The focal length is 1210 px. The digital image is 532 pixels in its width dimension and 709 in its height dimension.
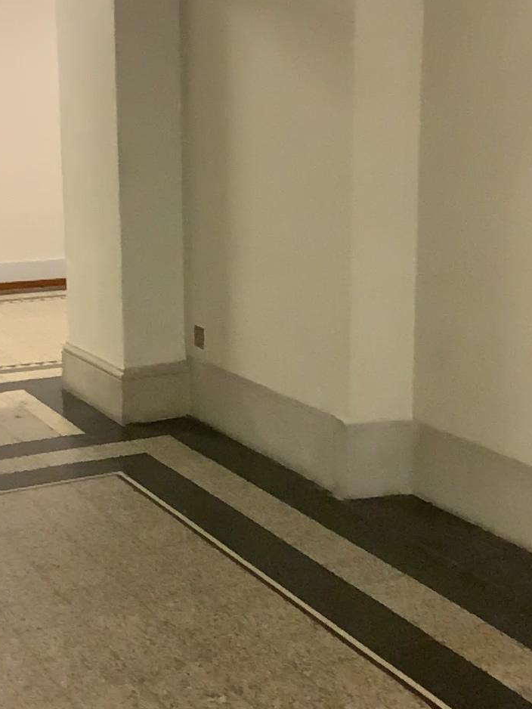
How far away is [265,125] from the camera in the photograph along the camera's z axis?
491cm

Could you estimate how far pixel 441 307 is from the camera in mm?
4458

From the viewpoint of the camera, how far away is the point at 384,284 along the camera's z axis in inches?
179

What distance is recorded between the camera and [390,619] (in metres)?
3.59

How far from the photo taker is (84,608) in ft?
12.0

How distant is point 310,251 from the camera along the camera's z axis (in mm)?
4645

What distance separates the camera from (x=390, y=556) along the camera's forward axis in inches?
160

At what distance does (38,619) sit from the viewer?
356cm

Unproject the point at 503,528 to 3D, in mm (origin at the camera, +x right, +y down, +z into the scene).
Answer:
(832, 610, 4261)

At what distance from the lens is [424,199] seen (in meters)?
4.47
